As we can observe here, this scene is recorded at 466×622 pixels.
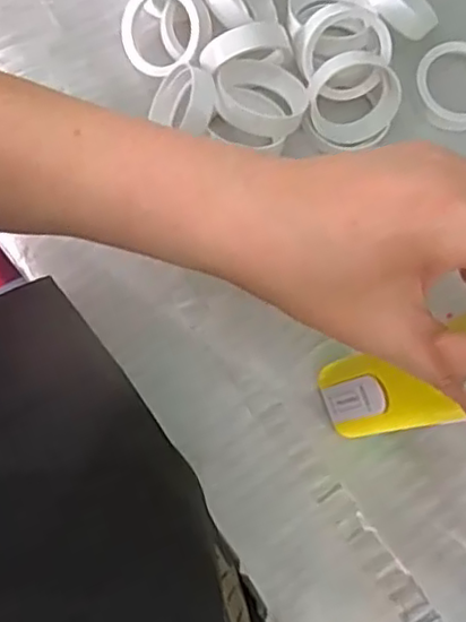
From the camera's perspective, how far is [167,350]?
1.266 ft

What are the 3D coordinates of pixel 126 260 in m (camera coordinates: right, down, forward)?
(-0.060, -0.029, 0.392)

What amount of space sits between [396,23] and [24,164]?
241 mm

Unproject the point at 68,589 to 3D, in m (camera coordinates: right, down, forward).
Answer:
(-0.046, 0.077, 0.200)

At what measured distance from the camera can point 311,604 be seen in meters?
0.379

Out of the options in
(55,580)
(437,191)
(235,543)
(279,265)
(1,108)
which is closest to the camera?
(55,580)

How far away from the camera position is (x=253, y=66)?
39.8 cm

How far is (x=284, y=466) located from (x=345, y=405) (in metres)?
0.049

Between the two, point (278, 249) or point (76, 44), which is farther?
point (76, 44)

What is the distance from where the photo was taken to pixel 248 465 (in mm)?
382

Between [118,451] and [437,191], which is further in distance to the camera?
[118,451]

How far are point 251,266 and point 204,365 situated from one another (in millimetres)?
147

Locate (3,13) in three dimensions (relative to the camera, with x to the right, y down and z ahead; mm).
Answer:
(-139, -181, 408)

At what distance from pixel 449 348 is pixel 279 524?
175 millimetres

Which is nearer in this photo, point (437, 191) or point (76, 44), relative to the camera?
point (437, 191)

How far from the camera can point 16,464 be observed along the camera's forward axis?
0.695 ft

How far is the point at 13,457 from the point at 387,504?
23.6 centimetres

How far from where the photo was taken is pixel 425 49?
1.318 feet

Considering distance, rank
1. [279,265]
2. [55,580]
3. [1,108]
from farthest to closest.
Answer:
[1,108] > [279,265] > [55,580]

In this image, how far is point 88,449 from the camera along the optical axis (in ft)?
0.778

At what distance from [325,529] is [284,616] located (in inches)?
1.93

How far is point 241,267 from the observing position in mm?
252

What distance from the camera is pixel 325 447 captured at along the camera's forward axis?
384 millimetres
